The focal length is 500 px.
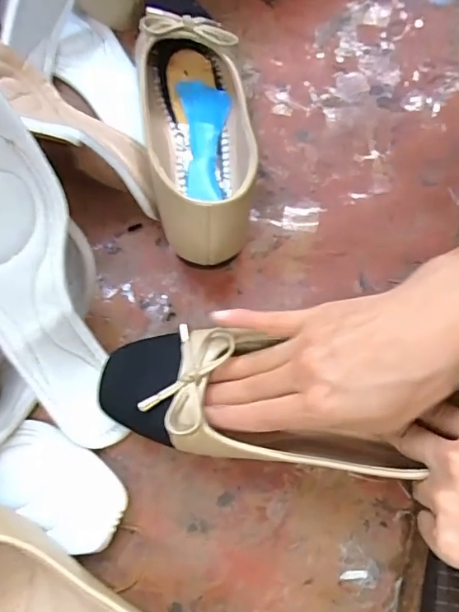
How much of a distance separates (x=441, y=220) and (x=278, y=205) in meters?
0.126

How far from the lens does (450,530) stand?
0.234m

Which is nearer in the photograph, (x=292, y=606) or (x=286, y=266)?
(x=292, y=606)

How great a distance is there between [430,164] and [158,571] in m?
0.364

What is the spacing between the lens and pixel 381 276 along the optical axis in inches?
14.70

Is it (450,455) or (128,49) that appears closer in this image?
(450,455)

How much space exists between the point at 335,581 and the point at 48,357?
228mm

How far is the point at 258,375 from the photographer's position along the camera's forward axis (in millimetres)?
310

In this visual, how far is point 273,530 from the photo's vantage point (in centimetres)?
31.1

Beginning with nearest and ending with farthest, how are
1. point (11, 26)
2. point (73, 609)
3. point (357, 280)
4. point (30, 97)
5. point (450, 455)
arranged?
1. point (450, 455)
2. point (73, 609)
3. point (357, 280)
4. point (30, 97)
5. point (11, 26)

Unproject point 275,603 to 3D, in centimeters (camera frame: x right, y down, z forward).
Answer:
(2.8, 18.2, 29.5)

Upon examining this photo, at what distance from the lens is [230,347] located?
319mm

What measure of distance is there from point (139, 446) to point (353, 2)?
0.433 meters

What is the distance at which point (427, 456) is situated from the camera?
26.1cm

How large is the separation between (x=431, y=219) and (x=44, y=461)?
13.13 inches

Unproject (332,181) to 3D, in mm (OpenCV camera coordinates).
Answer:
(82, -99, 405)

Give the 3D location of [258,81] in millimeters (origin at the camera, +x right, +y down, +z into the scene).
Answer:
(25, -194, 445)

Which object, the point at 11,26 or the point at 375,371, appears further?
the point at 11,26

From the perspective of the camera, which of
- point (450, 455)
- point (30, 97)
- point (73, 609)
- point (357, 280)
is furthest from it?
point (30, 97)

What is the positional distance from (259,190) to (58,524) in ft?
0.926

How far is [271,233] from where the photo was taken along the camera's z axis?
387 mm

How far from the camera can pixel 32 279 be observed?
30.3 cm

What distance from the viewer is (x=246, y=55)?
1.472 ft
